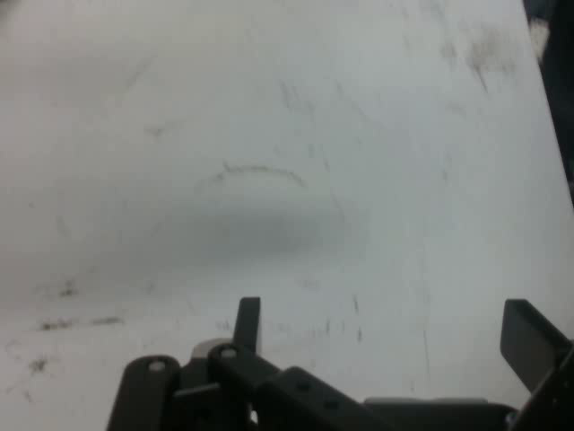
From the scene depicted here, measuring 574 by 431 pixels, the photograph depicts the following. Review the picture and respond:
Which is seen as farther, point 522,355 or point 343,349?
point 343,349

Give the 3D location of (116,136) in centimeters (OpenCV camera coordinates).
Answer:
(-10.5, -4.8, 33.6)

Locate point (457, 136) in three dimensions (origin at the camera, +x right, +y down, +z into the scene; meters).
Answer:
(0.107, -0.049, 0.344)

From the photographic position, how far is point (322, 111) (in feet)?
1.125

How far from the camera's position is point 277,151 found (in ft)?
1.109

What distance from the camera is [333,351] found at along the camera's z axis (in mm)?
322

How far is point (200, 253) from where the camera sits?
1.073 feet

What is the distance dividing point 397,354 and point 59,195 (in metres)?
0.224

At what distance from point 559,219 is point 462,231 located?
0.061 m

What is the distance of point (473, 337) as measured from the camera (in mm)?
327

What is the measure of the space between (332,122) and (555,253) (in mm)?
159

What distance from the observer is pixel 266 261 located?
32.8 cm

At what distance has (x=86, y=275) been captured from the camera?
32.2cm

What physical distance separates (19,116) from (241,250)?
159mm

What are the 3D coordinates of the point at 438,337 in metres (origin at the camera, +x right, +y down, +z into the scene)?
(0.090, 0.073, 0.326)

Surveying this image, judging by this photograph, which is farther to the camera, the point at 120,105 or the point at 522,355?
the point at 120,105

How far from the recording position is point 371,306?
32.7cm

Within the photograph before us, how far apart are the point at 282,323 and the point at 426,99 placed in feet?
0.549

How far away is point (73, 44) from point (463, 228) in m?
0.269

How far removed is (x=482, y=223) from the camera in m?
0.337

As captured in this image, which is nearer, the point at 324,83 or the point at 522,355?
the point at 522,355
